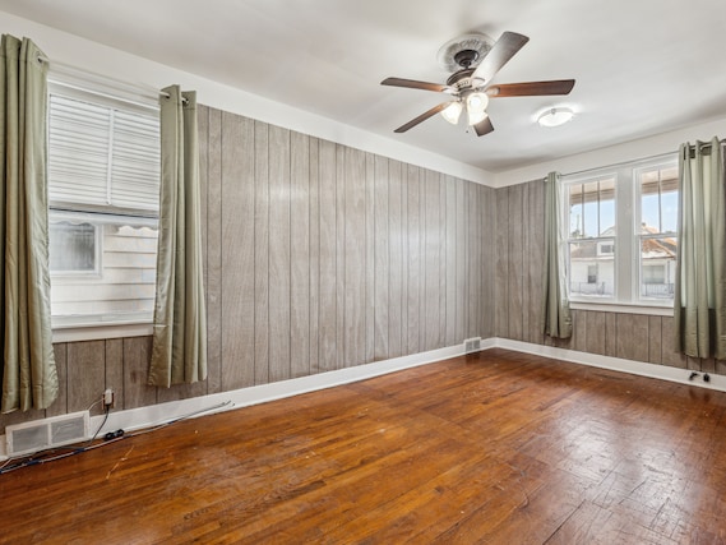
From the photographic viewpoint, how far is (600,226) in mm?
4296

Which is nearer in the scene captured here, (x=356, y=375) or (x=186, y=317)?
(x=186, y=317)

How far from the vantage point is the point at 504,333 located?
5.14 m

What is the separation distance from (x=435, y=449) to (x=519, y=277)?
346 cm

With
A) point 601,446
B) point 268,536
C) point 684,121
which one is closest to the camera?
point 268,536

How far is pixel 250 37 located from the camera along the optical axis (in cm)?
223

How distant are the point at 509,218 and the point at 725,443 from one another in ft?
11.2

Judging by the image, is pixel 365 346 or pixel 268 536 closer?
pixel 268 536

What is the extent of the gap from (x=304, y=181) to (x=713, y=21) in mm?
2970

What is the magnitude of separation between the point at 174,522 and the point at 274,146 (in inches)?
108

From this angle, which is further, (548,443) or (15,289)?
(548,443)

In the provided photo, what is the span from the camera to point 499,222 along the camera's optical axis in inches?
206

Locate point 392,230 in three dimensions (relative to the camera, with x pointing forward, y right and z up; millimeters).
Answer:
(3950, 335, 487)

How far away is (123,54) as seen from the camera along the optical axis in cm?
236

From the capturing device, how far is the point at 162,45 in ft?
7.54

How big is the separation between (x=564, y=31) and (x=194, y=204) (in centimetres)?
272

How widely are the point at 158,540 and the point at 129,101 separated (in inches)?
105

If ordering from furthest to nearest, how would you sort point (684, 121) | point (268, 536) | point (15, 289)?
point (684, 121)
point (15, 289)
point (268, 536)

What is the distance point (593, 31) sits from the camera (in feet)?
7.08

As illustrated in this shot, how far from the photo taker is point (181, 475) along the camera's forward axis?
6.16ft

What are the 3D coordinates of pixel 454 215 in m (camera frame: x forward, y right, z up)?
(4.70, 1.25, 0.79)

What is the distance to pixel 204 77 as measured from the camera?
2687 millimetres

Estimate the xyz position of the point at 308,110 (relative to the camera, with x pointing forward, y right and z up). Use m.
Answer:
(3.23, -0.53, 1.54)
